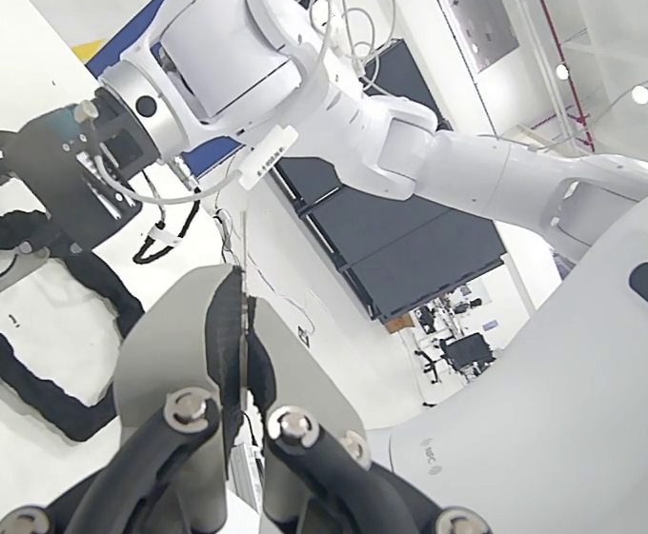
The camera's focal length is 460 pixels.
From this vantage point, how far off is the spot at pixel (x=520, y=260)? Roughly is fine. roughly 5.9 m
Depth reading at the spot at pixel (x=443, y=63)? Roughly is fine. roughly 6.7 m
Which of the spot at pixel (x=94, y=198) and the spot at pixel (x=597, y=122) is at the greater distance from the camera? the spot at pixel (x=597, y=122)
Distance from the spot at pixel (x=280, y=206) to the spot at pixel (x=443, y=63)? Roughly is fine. roughly 3.7 m
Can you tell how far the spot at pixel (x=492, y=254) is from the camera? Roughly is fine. roughly 4.5 m
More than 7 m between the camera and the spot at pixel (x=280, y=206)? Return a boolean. false
